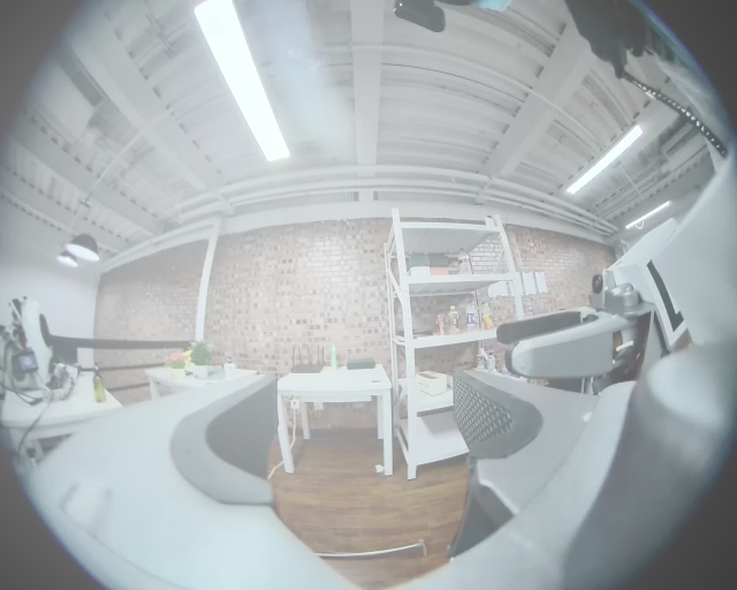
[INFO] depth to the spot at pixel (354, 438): 143 cm
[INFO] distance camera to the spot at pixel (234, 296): 172 cm
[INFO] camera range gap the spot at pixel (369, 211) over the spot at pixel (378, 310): 28 cm
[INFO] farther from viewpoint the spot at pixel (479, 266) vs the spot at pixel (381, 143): the spot at pixel (479, 266)
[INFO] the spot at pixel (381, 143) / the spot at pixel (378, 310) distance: 191 cm
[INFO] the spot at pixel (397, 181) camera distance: 171 cm
